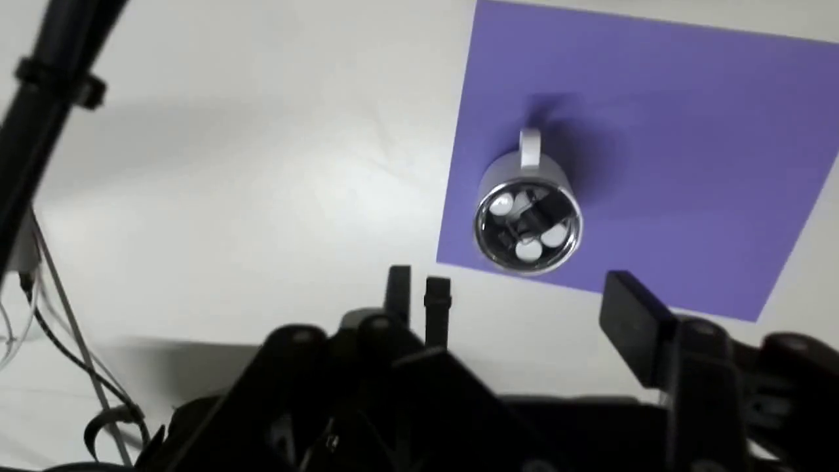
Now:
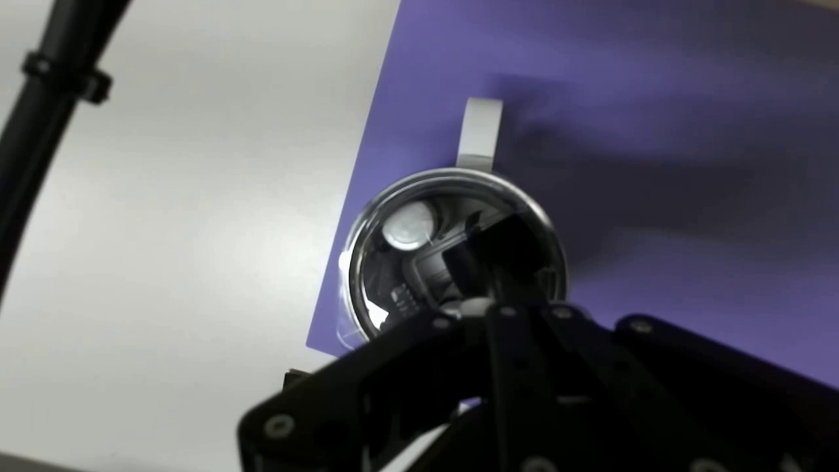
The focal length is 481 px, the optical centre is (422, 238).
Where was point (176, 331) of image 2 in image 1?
[356, 265]
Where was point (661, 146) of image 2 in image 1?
[634, 121]
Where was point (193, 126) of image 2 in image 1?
[350, 146]
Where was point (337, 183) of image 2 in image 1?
[442, 168]
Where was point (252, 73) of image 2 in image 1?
[381, 110]
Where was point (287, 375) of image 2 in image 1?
[426, 280]
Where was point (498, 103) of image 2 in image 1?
[538, 131]
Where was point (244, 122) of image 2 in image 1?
[380, 140]
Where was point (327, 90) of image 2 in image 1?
[429, 115]
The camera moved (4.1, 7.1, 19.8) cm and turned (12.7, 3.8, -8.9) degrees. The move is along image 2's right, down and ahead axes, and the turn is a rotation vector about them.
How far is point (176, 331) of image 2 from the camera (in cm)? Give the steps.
Match in image 1: (356, 265)
Lens distortion: small
With the camera's turn undone = (356, 265) rotated by (-12.7, -3.8, 8.9) degrees = (308, 362)
Shift in x = 308 - 176 = 132 px
Pixels from centre = 308 - 422 = -114 px
Depth = (focal length * move right - pixels from centre * move ahead) / shift = (481 * 4.1 - (-114) * 19.8) / 132 = (1972.1 - (-2257.2)) / 132 = 4229.3 / 132 = 32.0 cm
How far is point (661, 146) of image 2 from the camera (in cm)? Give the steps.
Match in image 1: (634, 121)
Lens distortion: small
With the camera's turn undone = (634, 121) rotated by (-12.7, -3.8, 8.9) degrees = (600, 261)
Shift in y = 261 - 146 = 115 px
Pixels from centre = 261 - 238 = 23 px
Depth = (focal length * move down - pixels from centre * move ahead) / shift = (481 * 7.1 - 23 * 19.8) / 115 = (3415.1 - 455.4) / 115 = 2959.7 / 115 = 25.7 cm
